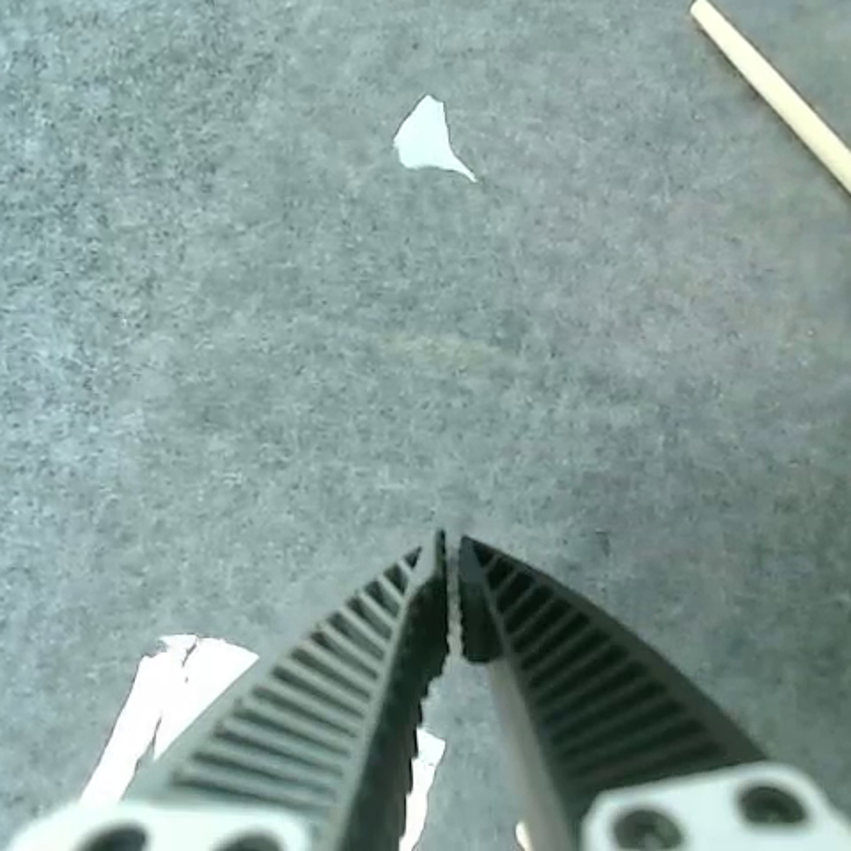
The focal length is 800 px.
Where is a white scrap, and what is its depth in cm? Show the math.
Position in the image: (422, 142)
Endpoints: (402, 159), (449, 139)
Size in the image = sqrt((449 - 402)^2 + (159 - 139)^2) = 51 px
Actual size ≈ 1.3 cm
Depth = focal length * actual size / size in the image = 800 * 1.3 / 51 = 20.4 cm
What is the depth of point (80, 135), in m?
0.209
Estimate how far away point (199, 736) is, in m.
0.086
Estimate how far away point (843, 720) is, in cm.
16.7
